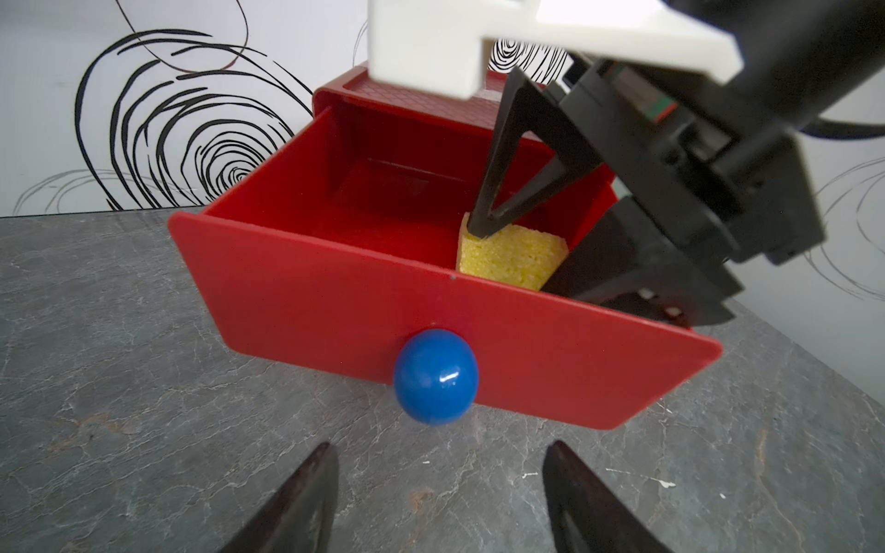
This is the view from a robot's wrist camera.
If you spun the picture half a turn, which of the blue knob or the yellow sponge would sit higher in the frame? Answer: the blue knob
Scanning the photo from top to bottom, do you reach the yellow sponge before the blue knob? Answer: yes
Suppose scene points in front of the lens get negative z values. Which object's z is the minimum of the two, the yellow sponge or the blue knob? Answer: the yellow sponge
